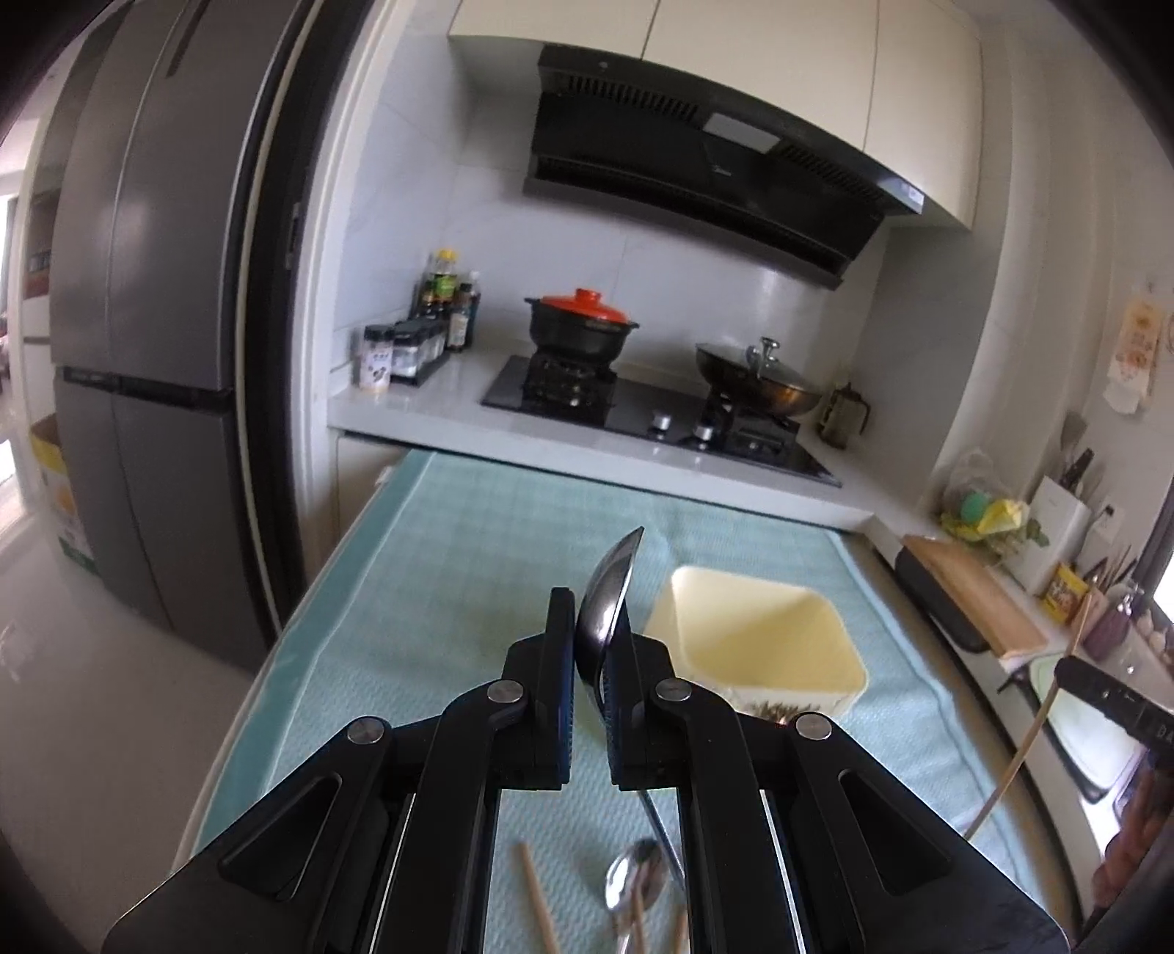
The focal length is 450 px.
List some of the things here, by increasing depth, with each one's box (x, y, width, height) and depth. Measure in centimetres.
yellow plastic container: [644, 567, 224, 154]; 37.5 cm
spice jar: [359, 325, 34, 68]; 67.4 cm
spice jar: [391, 322, 34, 57]; 74.2 cm
black range hood: [525, 45, 399, 243]; 79.3 cm
spice jar: [422, 321, 23, 44]; 85.8 cm
black pot: [525, 298, 114, 67]; 86.1 cm
black gas stove: [481, 353, 360, 134]; 88.4 cm

